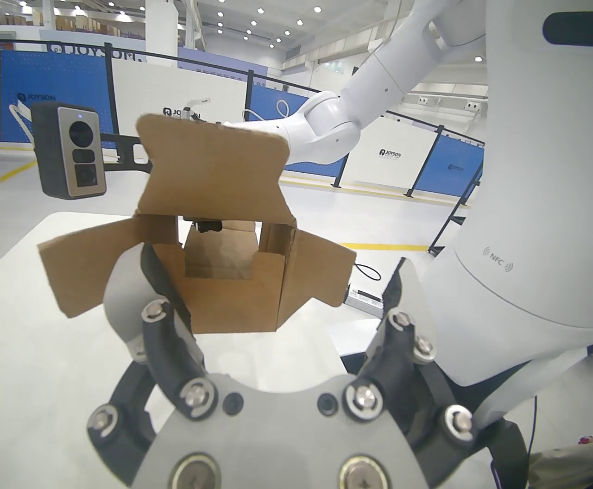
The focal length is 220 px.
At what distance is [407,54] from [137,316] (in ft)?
1.511

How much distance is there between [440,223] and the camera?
113.63 inches

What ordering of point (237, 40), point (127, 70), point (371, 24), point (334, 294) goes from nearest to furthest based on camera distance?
1. point (334, 294)
2. point (127, 70)
3. point (371, 24)
4. point (237, 40)

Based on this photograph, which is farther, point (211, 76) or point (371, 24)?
point (371, 24)

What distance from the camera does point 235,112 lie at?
257.9 centimetres

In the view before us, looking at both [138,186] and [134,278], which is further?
[138,186]

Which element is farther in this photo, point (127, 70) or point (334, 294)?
point (127, 70)

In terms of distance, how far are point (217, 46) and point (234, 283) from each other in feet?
24.081

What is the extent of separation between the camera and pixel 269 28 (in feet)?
17.057

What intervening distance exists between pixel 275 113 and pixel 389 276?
232.2cm

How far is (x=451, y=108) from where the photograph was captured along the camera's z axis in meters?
4.185

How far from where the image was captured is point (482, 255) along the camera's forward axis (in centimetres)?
27.5

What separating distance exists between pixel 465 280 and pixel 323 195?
2.851m

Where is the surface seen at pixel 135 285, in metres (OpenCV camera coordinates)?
(-0.057, 0.014, 0.084)

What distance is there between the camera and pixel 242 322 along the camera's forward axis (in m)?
0.139

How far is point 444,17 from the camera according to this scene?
277 millimetres

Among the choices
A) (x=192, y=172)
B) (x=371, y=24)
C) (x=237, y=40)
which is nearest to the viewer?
(x=192, y=172)

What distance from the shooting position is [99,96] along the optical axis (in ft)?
7.113

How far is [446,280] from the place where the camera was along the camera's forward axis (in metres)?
0.337

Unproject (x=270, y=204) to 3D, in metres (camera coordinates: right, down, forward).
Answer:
(-0.005, -0.018, 0.092)

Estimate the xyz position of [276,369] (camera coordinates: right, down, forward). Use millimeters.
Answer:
(-11, 184, 333)

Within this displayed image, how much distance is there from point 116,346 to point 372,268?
1.731 meters

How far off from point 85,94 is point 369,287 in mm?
3313
